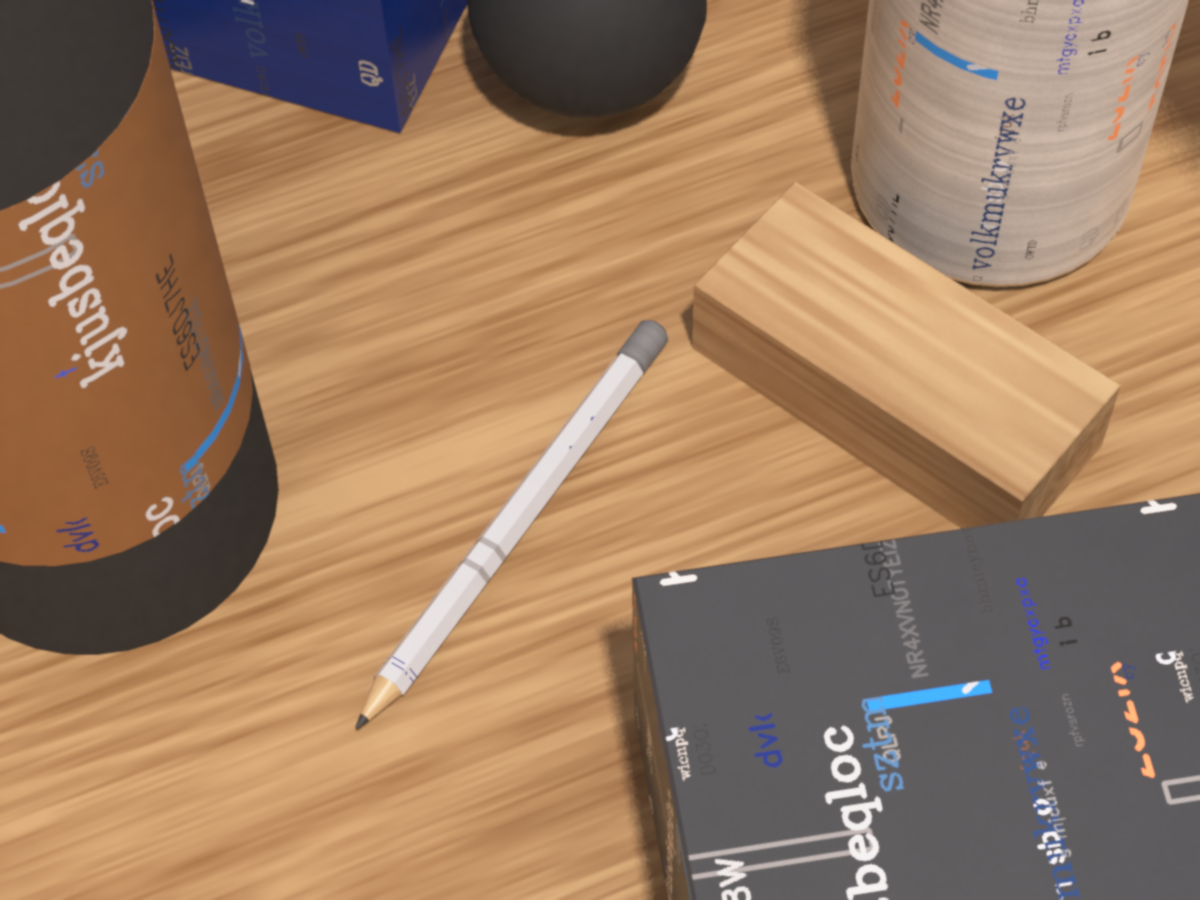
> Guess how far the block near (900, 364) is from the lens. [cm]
roughly 50.3 centimeters
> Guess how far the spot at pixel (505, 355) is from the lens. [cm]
roughly 53.7 centimeters
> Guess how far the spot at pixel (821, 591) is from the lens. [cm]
roughly 43.4 centimeters
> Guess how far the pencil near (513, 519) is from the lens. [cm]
roughly 50.7 centimeters
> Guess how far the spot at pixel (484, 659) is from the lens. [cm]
roughly 49.8 centimeters
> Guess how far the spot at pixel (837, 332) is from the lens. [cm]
roughly 50.8 centimeters
